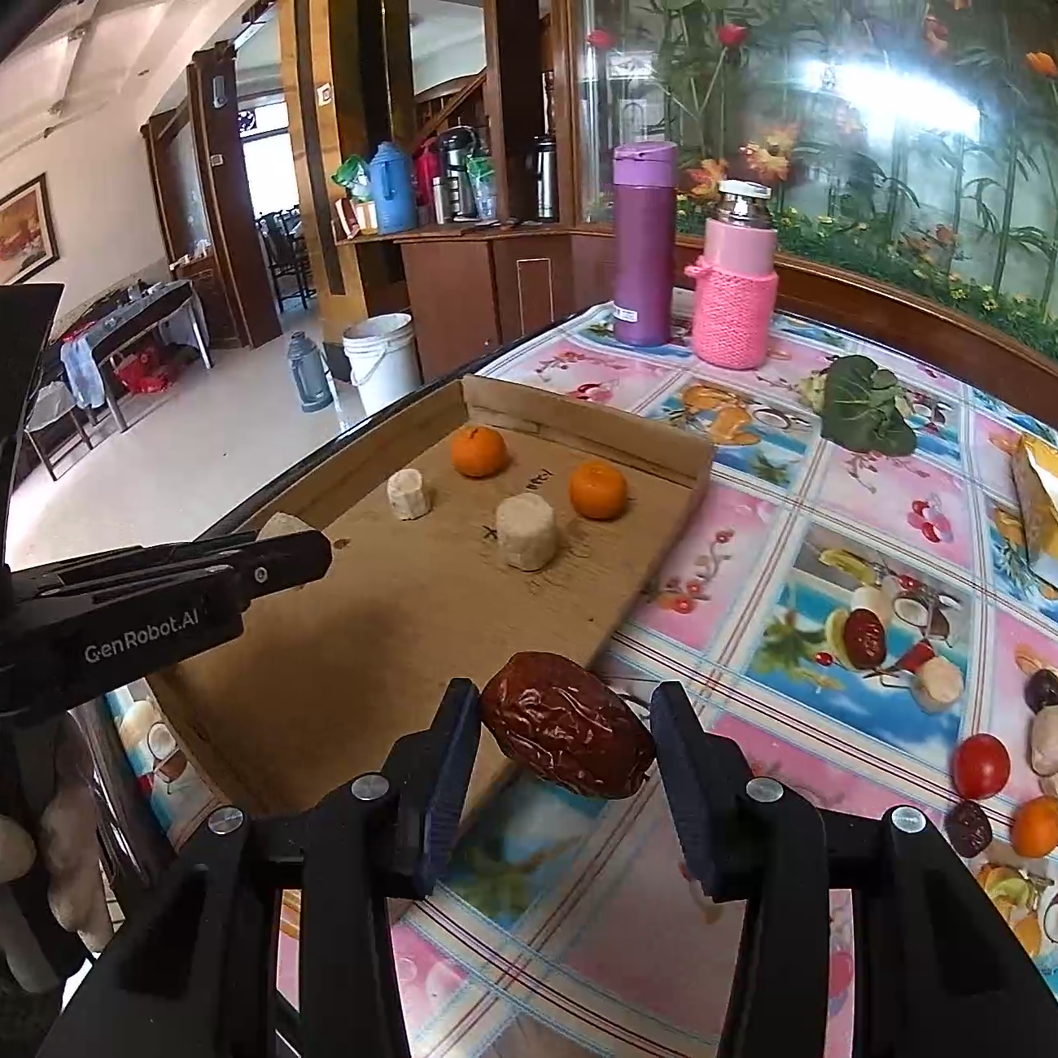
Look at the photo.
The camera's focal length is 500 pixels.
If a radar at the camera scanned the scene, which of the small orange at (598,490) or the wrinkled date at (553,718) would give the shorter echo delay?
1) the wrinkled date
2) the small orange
1
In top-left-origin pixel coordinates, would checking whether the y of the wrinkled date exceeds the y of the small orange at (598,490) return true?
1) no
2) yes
2
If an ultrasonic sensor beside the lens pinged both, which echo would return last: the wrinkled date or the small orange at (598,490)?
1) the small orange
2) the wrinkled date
1
